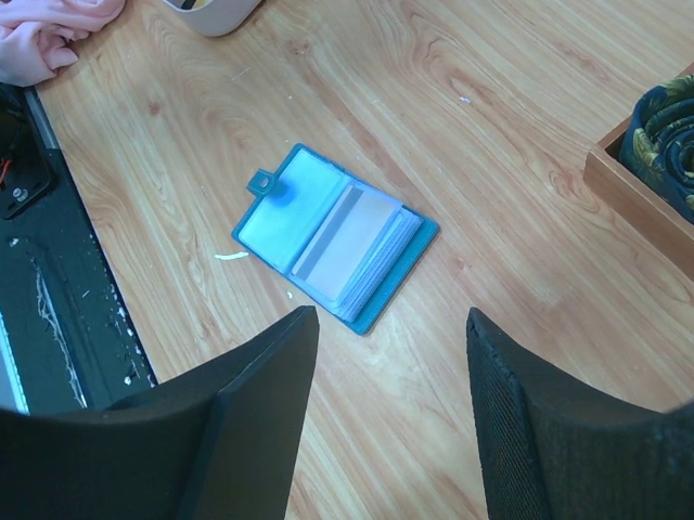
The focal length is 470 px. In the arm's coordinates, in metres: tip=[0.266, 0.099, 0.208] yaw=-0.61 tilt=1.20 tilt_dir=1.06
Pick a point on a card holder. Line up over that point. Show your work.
Card holder: at (360, 233)
Going straight down, the gripper lands at: (461, 371)
Gap right in the image ~ -0.072 m
Gap up in the image ~ 0.103 m
Image right, in the arm's axes = (cos(yaw), sin(yaw)) = (cos(-0.61), sin(-0.61)) = (0.820, -0.573)
Image up, in the arm's axes = (-sin(yaw), cos(yaw)) = (0.573, 0.820)
Move = gap right * image right + gap up * image up = -0.072 * (0.820, -0.573) + 0.103 * (0.573, 0.820) = (0.000, 0.126) m
Goal = tip + move = (0.266, 0.099) + (0.000, 0.126) = (0.266, 0.225) m
Length of the move = sqrt(0.000**2 + 0.126**2) = 0.126 m
Lined up already (within 0.02 m)? 0.126 >= 0.02, so no
